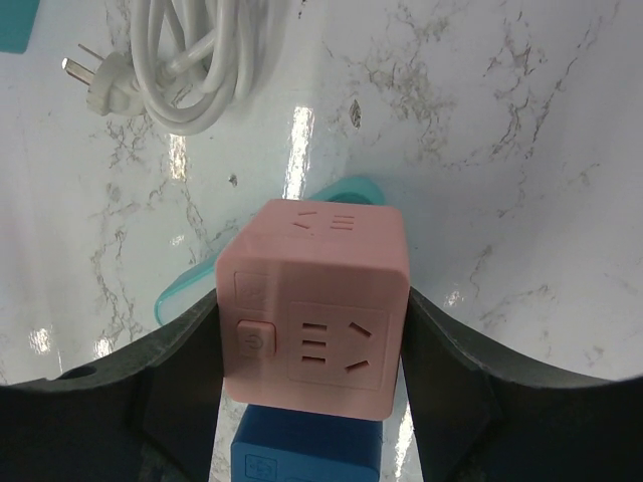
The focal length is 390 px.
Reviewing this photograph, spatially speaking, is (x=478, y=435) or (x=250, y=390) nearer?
(x=478, y=435)

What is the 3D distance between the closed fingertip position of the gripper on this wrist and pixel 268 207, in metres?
0.04

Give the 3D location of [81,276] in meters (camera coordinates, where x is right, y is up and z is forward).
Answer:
(-0.186, -0.027, 0.304)

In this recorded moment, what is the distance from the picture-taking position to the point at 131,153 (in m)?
0.25

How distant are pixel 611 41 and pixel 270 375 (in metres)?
0.18

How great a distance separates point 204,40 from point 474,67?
123 mm

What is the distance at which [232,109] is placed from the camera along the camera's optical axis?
0.698 feet

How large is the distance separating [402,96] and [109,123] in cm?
18.4

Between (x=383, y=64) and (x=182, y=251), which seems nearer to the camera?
(x=383, y=64)

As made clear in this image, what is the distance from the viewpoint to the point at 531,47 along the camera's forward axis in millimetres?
157

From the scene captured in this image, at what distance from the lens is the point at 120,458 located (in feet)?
0.22

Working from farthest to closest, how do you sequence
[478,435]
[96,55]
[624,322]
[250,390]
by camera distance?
[96,55] > [624,322] > [250,390] > [478,435]

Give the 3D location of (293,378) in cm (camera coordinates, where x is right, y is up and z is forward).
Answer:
(-0.8, -4.5, 12.9)

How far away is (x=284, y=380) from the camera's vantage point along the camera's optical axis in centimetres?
12.9

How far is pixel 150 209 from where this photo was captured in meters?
0.26

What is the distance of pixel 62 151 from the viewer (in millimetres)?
268

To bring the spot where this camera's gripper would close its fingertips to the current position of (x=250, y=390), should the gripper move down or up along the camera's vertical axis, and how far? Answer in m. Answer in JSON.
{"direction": "down", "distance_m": 0.029}

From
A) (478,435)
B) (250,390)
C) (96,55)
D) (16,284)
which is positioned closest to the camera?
(478,435)

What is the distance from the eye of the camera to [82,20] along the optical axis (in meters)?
0.23

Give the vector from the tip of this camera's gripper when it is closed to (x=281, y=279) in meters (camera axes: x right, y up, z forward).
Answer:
(-0.009, 0.010, -0.033)

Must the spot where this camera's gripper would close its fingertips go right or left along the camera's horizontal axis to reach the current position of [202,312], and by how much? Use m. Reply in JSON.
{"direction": "left", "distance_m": 0.033}

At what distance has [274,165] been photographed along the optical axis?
21.5 centimetres

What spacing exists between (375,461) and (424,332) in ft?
0.24

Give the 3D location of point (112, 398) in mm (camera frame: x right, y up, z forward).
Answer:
(-33, -25, 62)

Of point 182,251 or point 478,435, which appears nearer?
point 478,435

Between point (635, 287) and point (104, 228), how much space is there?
0.31m

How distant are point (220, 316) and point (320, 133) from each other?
113 millimetres
